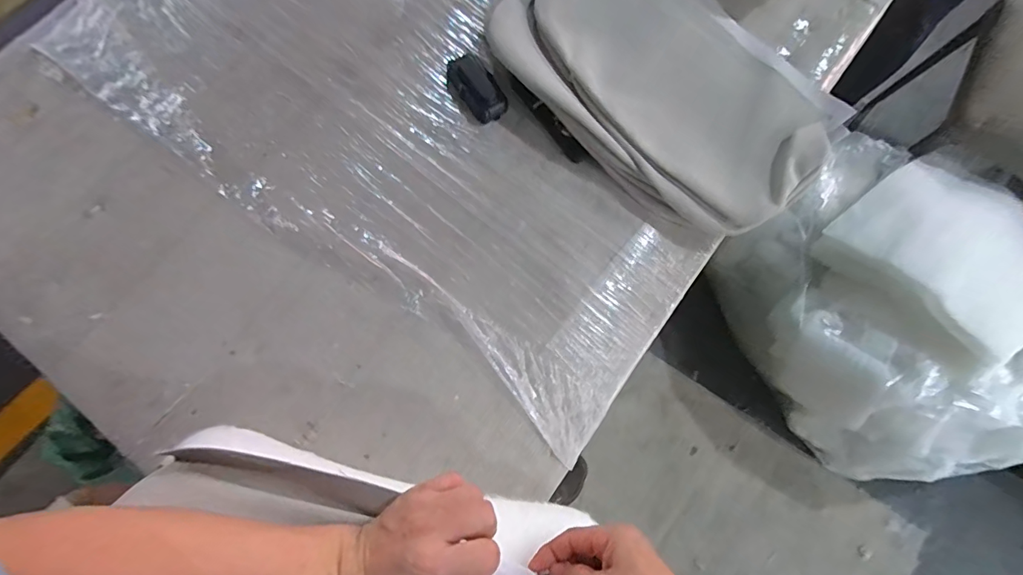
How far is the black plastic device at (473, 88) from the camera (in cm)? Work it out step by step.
Endpoints: (452, 59), (500, 117)
Physical size ~ 10.9 cm
Size in the image = sqrt((500 - 452)**2 + (117 - 59)**2) = 75 px
Focal length ~ 450 px
Distance from the camera = focal length * physical size / size in the image = 450 * 10.9 / 75 = 65.4 cm
